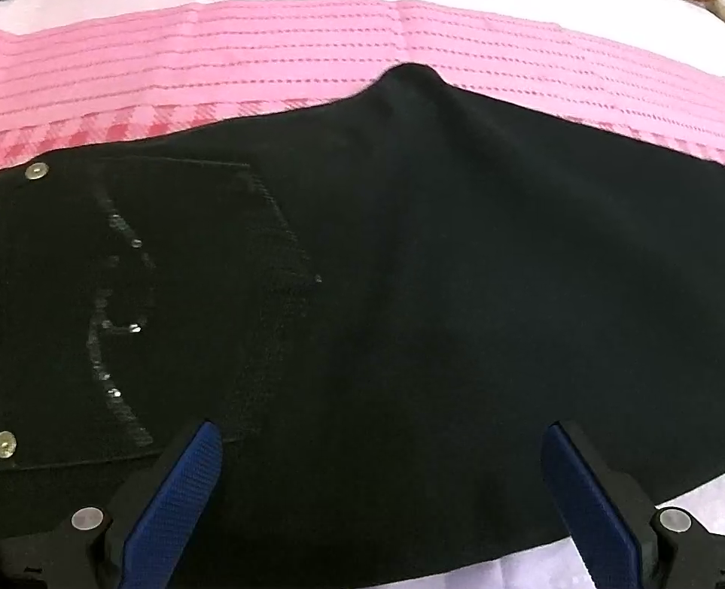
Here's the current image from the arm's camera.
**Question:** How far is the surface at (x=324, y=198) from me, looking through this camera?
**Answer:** 18.2 cm or so.

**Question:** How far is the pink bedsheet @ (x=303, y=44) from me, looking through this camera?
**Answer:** 27.1 cm or so.

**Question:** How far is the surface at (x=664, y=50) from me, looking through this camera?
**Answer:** 34.4 cm or so.

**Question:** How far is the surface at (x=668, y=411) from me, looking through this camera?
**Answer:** 16.9 cm or so.

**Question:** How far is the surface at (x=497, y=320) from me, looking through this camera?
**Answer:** 17.7 cm or so.

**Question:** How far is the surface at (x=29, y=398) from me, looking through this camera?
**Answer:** 13.0 cm or so.

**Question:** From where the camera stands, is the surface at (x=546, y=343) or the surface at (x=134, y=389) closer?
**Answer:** The closer one is the surface at (x=134, y=389).

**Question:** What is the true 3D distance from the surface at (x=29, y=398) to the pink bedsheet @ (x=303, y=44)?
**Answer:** Somewhere around 25.7 cm.

